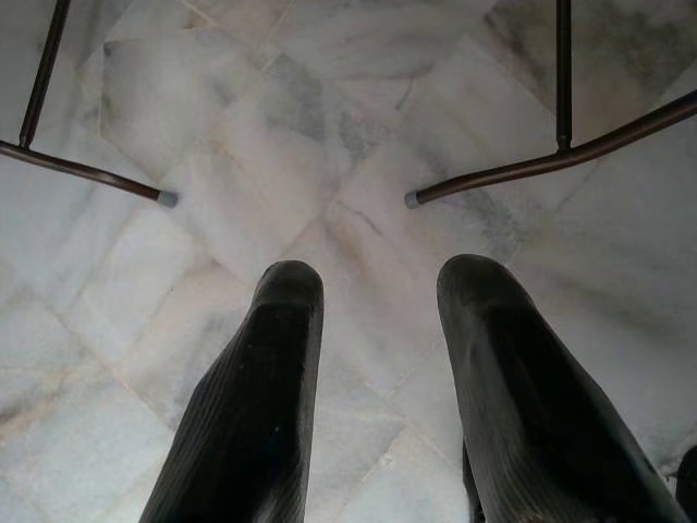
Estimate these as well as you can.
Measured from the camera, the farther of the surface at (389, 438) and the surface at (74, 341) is the surface at (74, 341).
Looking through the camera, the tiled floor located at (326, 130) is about 0.78 meters away.
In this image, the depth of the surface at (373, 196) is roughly 0.74 meters.
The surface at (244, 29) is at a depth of 0.86 meters.
